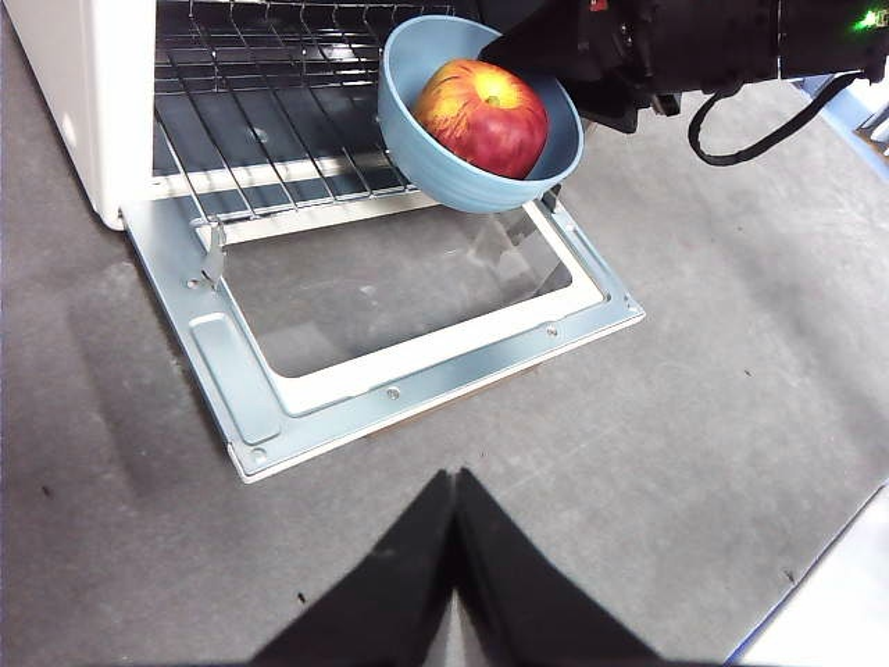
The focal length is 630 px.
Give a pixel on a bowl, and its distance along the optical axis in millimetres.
(472, 120), 340 millimeters

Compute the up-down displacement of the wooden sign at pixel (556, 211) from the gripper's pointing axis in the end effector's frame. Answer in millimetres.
This photo doesn't show any wooden sign.

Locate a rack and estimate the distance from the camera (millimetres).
(266, 125), 413 millimeters

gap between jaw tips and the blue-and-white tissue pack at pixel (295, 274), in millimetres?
I don't see a blue-and-white tissue pack.

